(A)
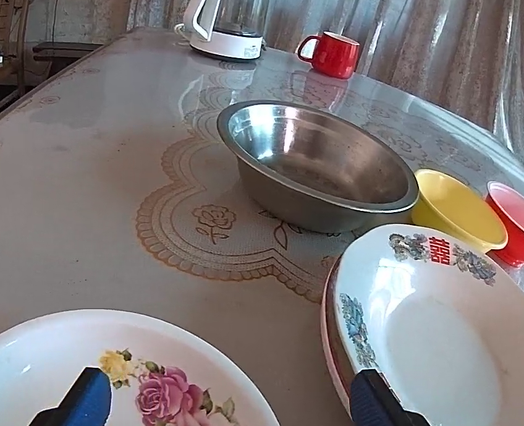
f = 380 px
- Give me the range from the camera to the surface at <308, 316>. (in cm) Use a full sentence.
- From where the picture was taken, the surface at <308, 316> is about 23.0 centimetres away.
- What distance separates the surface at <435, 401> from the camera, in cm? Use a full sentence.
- The distance between the lens and the surface at <435, 401> is 19.4 centimetres.
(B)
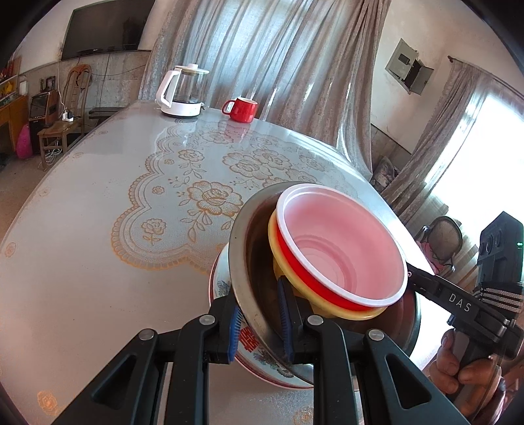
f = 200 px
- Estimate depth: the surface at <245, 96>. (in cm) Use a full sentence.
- The camera sees the surface at <245, 96> at a depth of 155.0 centimetres.
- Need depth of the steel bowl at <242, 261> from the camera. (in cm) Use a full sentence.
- The camera is separated from the steel bowl at <242, 261> by 10.7 centimetres.
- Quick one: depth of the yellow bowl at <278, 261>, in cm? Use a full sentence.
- From the lens, the yellow bowl at <278, 261> is about 11.0 centimetres away.
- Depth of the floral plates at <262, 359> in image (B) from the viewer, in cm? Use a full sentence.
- The z-distance from the camera to the floral plates at <262, 359> in image (B) is 13.4 centimetres.
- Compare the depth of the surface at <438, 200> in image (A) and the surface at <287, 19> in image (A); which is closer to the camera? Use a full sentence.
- Of the two, the surface at <438, 200> in image (A) and the surface at <287, 19> in image (A), the one nearest the camera is the surface at <438, 200> in image (A).
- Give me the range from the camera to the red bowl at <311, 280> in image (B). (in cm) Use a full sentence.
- The distance between the lens and the red bowl at <311, 280> in image (B) is 9.9 centimetres.
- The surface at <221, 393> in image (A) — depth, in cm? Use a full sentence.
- The surface at <221, 393> in image (A) appears at a camera distance of 15.2 centimetres.
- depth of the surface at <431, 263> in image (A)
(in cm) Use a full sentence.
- The surface at <431, 263> in image (A) is at a depth of 26.0 centimetres.
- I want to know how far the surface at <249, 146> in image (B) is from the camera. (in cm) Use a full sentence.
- The surface at <249, 146> in image (B) sits 51.8 centimetres from the camera.
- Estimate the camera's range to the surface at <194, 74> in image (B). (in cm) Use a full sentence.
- Looking through the camera, the surface at <194, 74> in image (B) is about 44.7 centimetres away.
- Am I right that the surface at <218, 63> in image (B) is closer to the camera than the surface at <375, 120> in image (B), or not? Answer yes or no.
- Yes
